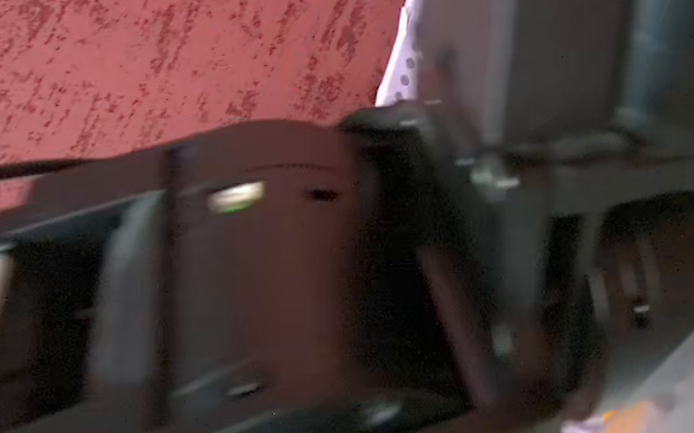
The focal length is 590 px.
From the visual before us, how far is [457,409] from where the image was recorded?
8.0 cm

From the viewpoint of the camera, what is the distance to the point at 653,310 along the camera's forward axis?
88 millimetres

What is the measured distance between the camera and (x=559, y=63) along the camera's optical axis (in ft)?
0.22

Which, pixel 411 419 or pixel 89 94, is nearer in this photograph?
pixel 411 419

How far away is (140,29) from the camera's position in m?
0.61

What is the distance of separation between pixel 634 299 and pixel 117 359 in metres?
0.07

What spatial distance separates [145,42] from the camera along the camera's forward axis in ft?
2.01

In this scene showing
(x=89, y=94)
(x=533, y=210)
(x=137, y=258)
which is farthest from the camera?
(x=89, y=94)

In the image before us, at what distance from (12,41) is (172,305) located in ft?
1.80

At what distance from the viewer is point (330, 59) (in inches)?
27.55

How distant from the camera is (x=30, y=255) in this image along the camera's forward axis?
11.0 centimetres

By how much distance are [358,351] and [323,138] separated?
0.05m

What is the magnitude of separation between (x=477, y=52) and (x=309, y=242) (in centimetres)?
3.8

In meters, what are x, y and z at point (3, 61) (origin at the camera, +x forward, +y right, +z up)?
(0.566, -0.256, 0.116)

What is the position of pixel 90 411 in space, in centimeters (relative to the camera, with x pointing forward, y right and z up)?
(8.0, -2.7, -2.1)

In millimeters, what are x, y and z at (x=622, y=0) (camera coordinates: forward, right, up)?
(63, 32, 24)

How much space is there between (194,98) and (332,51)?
0.520 ft

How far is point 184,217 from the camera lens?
0.10m

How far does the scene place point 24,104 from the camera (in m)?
0.57

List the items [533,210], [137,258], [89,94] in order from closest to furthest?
[533,210]
[137,258]
[89,94]

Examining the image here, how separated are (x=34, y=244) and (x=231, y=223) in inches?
1.26

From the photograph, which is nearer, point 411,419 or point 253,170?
point 411,419

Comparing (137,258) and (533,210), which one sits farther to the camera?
(137,258)
